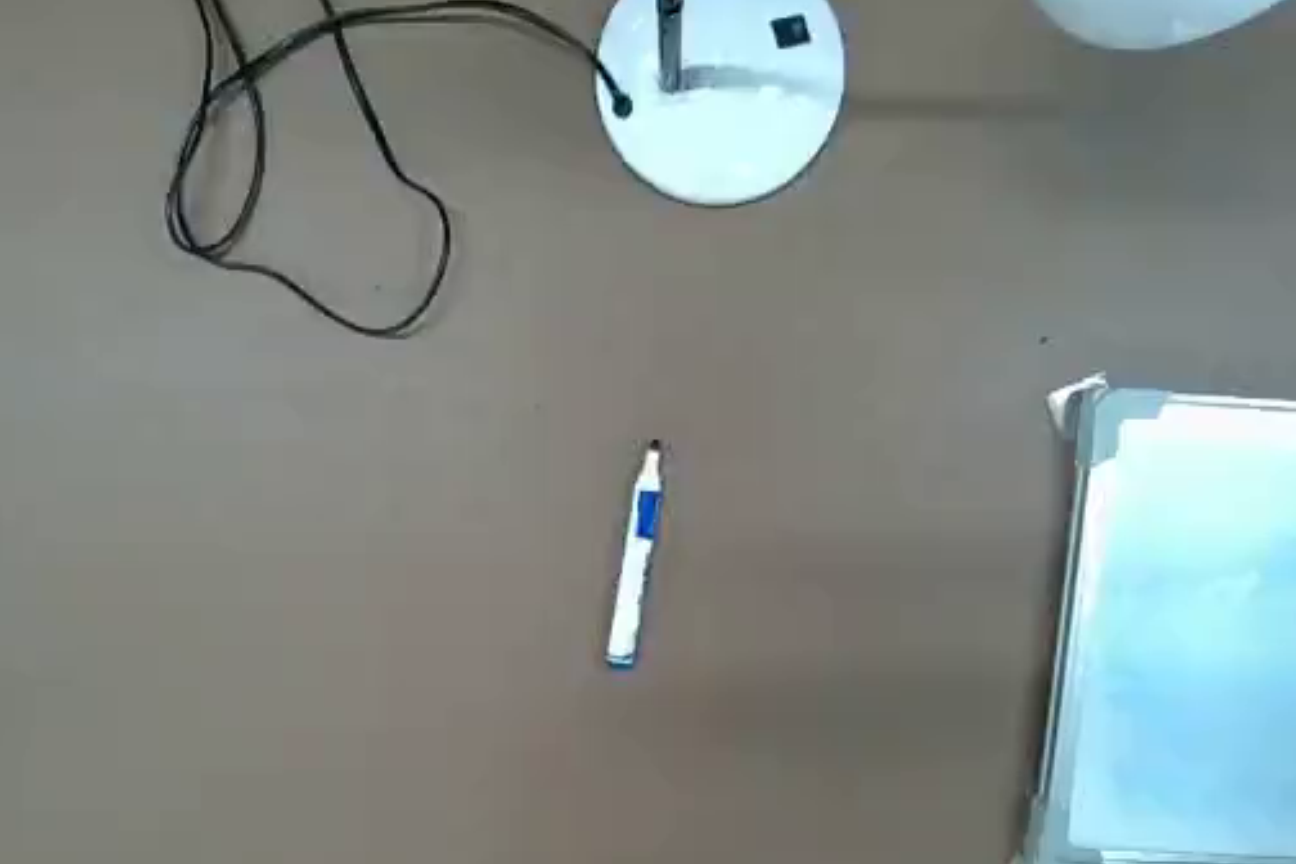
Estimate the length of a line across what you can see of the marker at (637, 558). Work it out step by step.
Actual size ≈ 13.8 cm
Opposite edges: (619, 668), (657, 440)
Size in pixels = sqrt((657 - 619)^2 + (668 - 440)^2) = 231 px
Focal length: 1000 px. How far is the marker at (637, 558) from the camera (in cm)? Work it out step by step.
Distance = focal length * actual size / size in pixels = 1000 * 13.8 / 231 = 59.7 cm
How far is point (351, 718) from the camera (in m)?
0.612
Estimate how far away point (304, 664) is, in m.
0.608
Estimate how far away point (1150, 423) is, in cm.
57.8
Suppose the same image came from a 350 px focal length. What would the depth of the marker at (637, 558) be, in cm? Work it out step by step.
Distance = focal length * actual size / size in pixels = 350 * 13.8 / 231 = 20.9 cm
